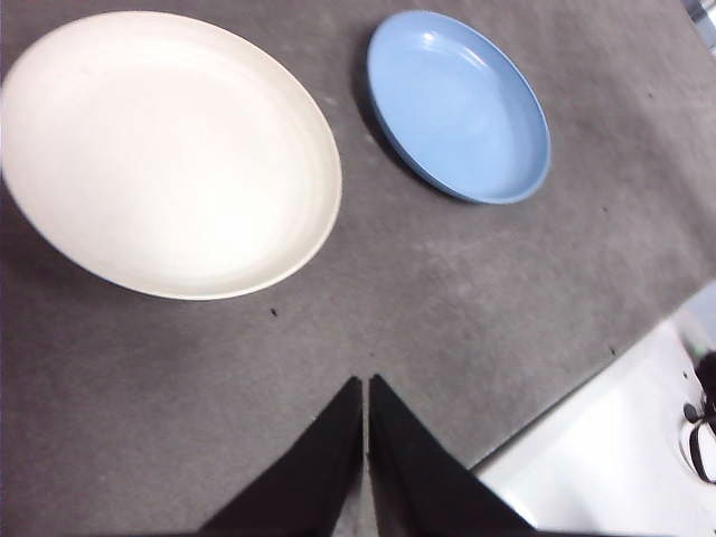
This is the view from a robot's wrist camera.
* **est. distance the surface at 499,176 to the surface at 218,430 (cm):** 33.5
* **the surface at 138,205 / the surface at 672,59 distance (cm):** 82.1
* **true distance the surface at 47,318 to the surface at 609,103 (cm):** 64.2
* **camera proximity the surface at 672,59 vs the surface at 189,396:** surface at 189,396
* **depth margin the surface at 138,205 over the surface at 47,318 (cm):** 4.4
